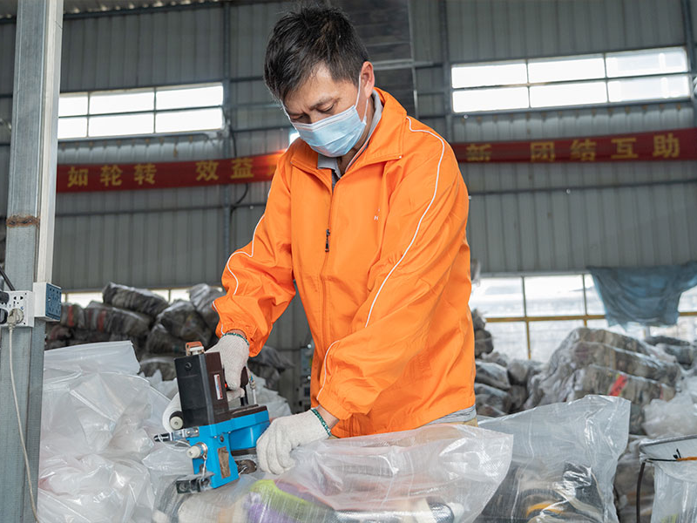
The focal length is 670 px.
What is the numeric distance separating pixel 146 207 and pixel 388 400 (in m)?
9.40

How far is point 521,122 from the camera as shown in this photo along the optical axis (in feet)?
33.1

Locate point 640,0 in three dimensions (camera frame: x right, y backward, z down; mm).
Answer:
(4429, -10209, -3955)

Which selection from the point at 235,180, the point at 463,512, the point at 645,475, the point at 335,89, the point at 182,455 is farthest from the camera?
the point at 235,180

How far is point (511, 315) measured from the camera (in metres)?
9.57

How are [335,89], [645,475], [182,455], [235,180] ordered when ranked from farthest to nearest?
[235,180] > [645,475] > [182,455] > [335,89]

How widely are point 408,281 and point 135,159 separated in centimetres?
991

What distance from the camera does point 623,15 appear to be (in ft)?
33.5

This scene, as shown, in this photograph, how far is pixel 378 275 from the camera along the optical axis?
1.41m

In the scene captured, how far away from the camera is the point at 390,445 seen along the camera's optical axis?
4.38ft

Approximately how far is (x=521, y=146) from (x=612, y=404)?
333 inches

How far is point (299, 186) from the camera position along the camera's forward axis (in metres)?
1.68

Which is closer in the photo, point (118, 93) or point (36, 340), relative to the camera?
point (36, 340)

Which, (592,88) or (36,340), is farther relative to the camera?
(592,88)

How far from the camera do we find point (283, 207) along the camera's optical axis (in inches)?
69.5

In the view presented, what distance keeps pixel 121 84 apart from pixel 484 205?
19.8 feet

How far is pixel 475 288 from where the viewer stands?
31.0 feet

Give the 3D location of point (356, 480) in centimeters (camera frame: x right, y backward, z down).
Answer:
(2, -128, 42)

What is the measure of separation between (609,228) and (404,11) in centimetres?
627

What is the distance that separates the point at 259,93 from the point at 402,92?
199 inches

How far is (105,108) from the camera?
10.7 m

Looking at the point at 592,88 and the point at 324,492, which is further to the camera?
the point at 592,88

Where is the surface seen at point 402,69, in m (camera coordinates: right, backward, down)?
(0.43, -5.40, -1.55)
